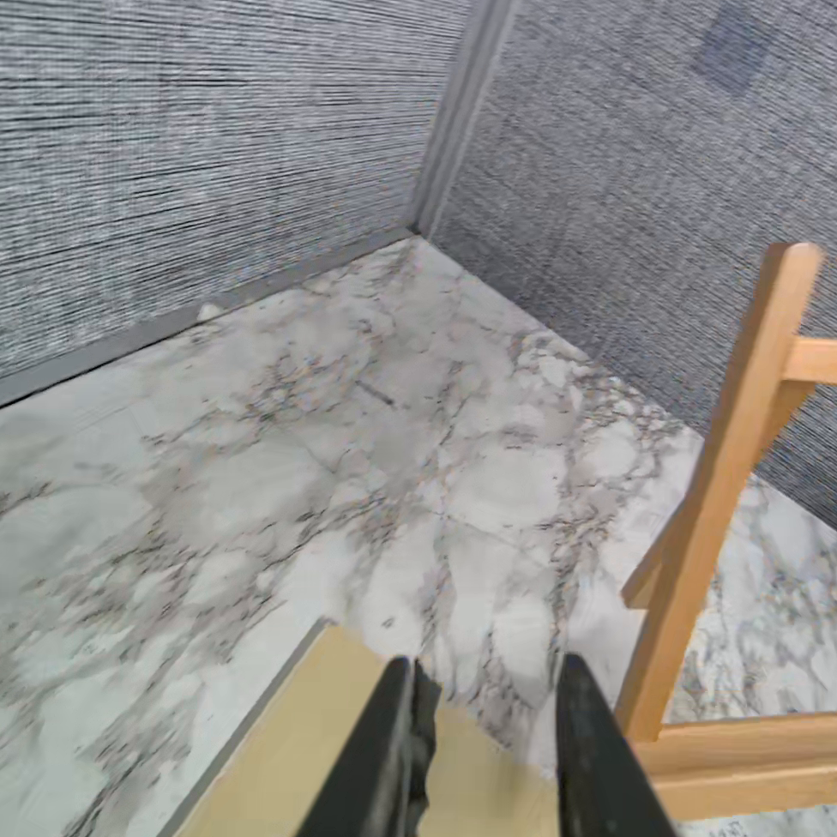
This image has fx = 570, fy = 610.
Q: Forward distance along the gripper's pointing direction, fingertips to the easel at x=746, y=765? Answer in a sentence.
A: Depth-wise, along the approach, the easel at x=746, y=765 lies in front of the fingers by 8.8 cm.
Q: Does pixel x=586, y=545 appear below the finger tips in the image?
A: No.
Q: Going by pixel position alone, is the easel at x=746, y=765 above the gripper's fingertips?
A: No.
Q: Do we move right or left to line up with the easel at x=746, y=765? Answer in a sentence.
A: The easel at x=746, y=765 is positioned to the gripper's right.
